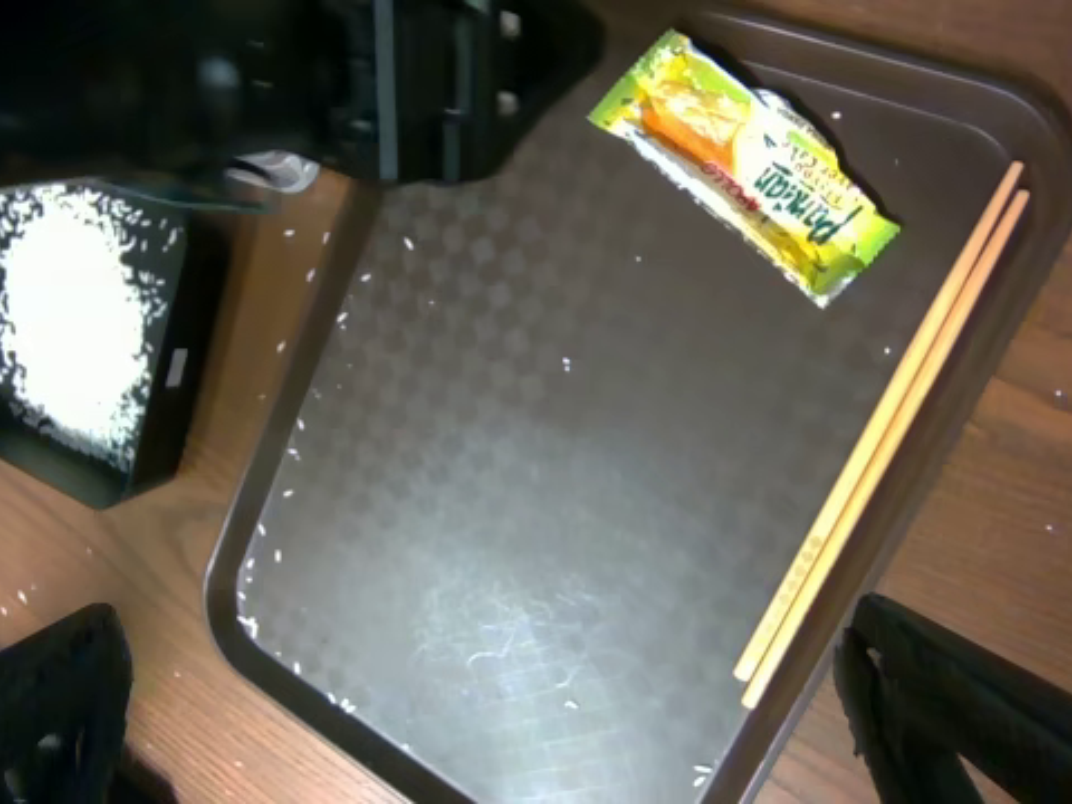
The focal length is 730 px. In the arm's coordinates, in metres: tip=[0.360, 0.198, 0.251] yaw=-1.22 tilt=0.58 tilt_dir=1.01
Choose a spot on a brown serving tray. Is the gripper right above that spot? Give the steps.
Brown serving tray: pixel (575, 405)
Where the gripper would land: (679, 485)
Gap right in the image ≈ -0.050 m
Gap up in the image ≈ 0.036 m
Image right, in the arm's axes = (cos(yaw), sin(yaw)) = (cos(-1.22), sin(-1.22)) = (0.344, -0.939)
Image up, in the arm's axes = (-sin(yaw), cos(yaw)) = (0.939, 0.344)
Move = gap right × image right + gap up × image up = -0.050 × (0.344, -0.939) + 0.036 × (0.939, 0.344) = (0.017, 0.059) m
Goal = tip + move = (0.360, 0.198) + (0.017, 0.059) = (0.377, 0.257) m
Distance to move = √(0.017² + 0.059²) = 0.061 m
Lined up (within 0.02 m)? 0.061 ≥ 0.02, so no
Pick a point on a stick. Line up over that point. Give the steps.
Stick: pixel (896, 389)
Where the gripper would land: (679, 485)
Gap right in the image ≈ 0.088 m
Gap up in the image ≈ 0.043 m
Image right, in the arm's axes = (cos(yaw), sin(yaw)) = (cos(-1.22), sin(-1.22)) = (0.344, -0.939)
Image up, in the arm's axes = (-sin(yaw), cos(yaw)) = (0.939, 0.344)
Move = gap right × image right + gap up × image up = 0.088 × (0.344, -0.939) + 0.043 × (0.939, 0.344) = (0.071, -0.068) m
Goal = tip + move = (0.360, 0.198) + (0.071, -0.068) = (0.431, 0.130) m
Distance to move = √(0.071² + (-0.068)²) = 0.098 m
Lined up before moving (within 0.02 m)? 0.098 ≥ 0.02, so no
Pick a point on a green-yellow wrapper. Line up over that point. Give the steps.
Green-yellow wrapper: pixel (713, 130)
Where the gripper would land: (679, 485)
Gap right in the image ≈ 0.016 m
Gap up in the image ≈ 0.157 m
Image right, in the arm's axes = (cos(yaw), sin(yaw)) = (cos(-1.22), sin(-1.22)) = (0.344, -0.939)
Image up, in the arm's axes = (-sin(yaw), cos(yaw)) = (0.939, 0.344)
Move = gap right × image right + gap up × image up = 0.016 × (0.344, -0.939) + 0.157 × (0.939, 0.344) = (0.153, 0.039) m
Goal = tip + move = (0.360, 0.198) + (0.153, 0.039) = (0.513, 0.237) m
Distance to move = √(0.153² + 0.039²) = 0.158 m
Lined up before moving (within 0.02 m)? 0.158 ≥ 0.02, so no
